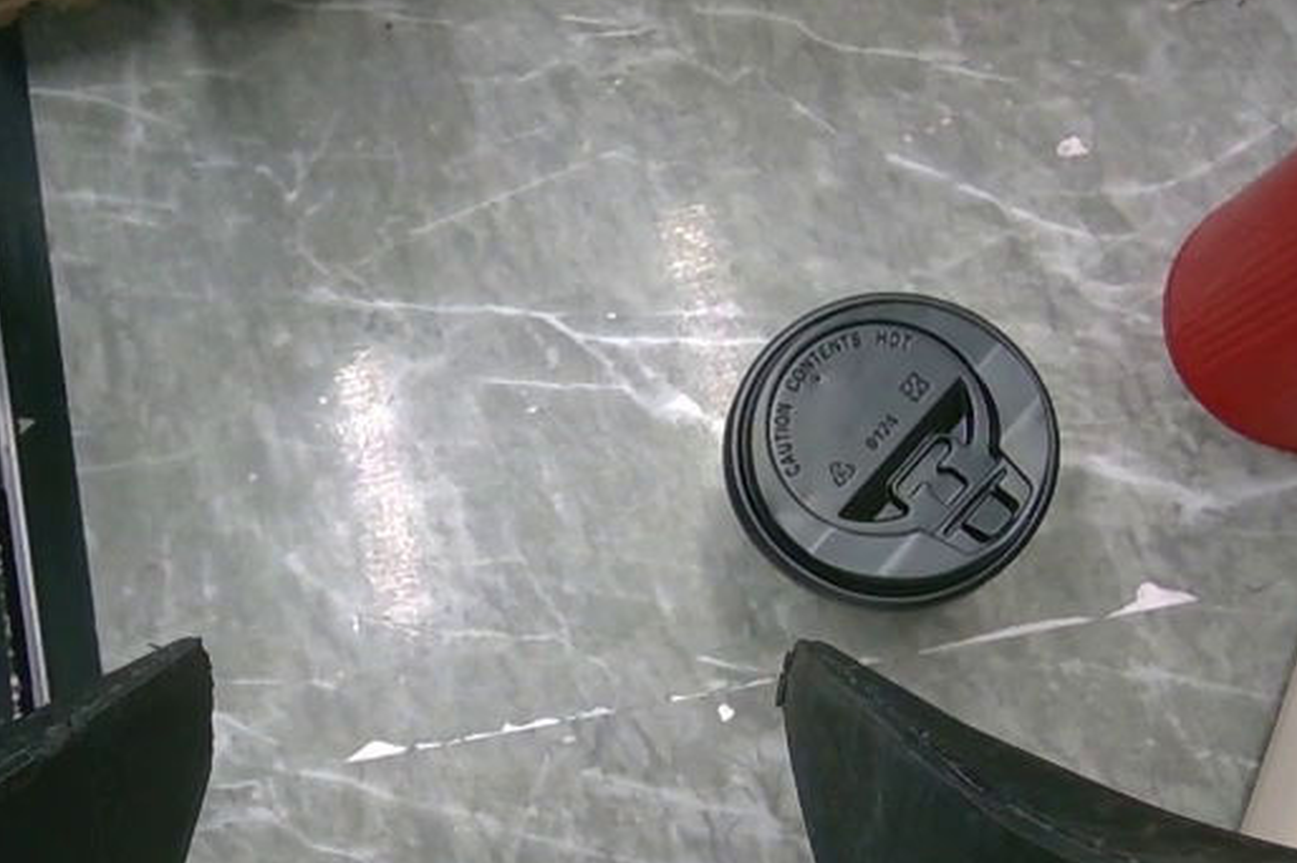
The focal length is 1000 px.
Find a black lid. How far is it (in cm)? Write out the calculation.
Pixel: (894, 430)
Edges: (725, 450), (1056, 450)
Span in the image = 1056 − 725 = 331 px
Actual span ≈ 8.6 cm
Depth = focal length × actual span / span in the image = 1000 × 8.6 / 331 = 26.0 cm
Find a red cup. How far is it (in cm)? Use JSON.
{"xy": [1247, 273], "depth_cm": 32.1}
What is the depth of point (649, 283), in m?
0.406
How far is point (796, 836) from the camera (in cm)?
37.4
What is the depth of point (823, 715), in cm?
13.0
